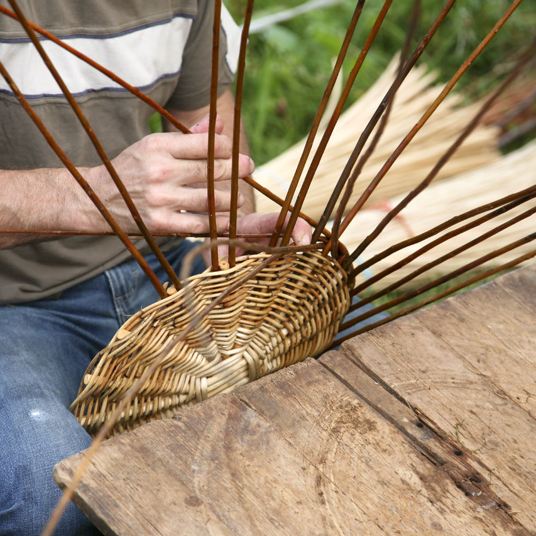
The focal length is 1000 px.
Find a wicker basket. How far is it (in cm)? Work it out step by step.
Position in the image: (218, 339)
Opposite edges: (73, 406), (345, 276)
Size in pixels = √((345 − 73)² + (406 − 276)²) = 301 px
Physical size ≈ 29.0 cm
Depth = focal length × physical size ÷ size in pixels = 1000 × 29.0 ÷ 301 = 96.3 cm
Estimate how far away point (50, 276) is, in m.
1.148
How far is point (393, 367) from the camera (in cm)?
93.7
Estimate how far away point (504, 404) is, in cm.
92.1
